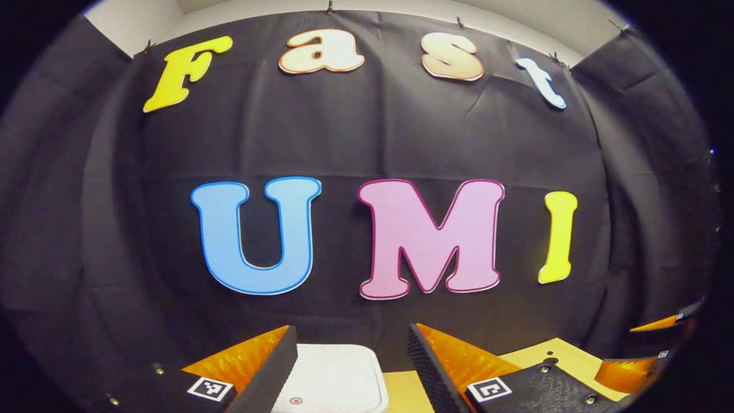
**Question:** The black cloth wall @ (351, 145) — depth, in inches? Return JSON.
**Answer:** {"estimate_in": 23.2}

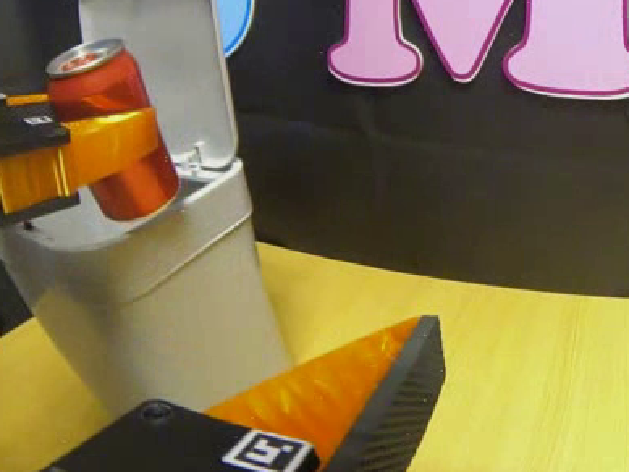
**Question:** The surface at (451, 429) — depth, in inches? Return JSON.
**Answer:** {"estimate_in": 19.8}

